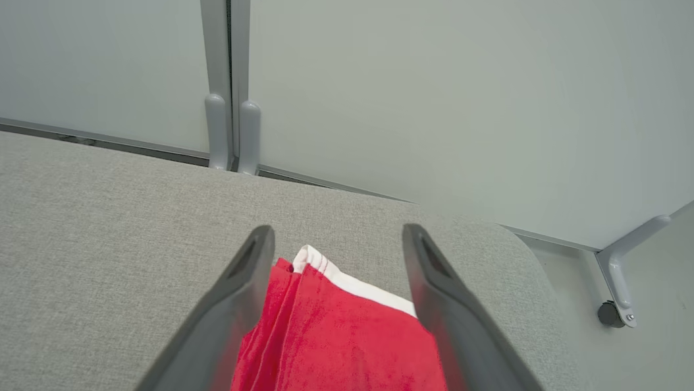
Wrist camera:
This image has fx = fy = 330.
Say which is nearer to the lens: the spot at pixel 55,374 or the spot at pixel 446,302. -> spot at pixel 446,302
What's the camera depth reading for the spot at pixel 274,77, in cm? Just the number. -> 58.8
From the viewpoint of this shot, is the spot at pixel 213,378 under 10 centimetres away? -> Yes.
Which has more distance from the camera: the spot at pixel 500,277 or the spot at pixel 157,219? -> spot at pixel 500,277
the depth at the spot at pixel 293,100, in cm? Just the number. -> 62.4
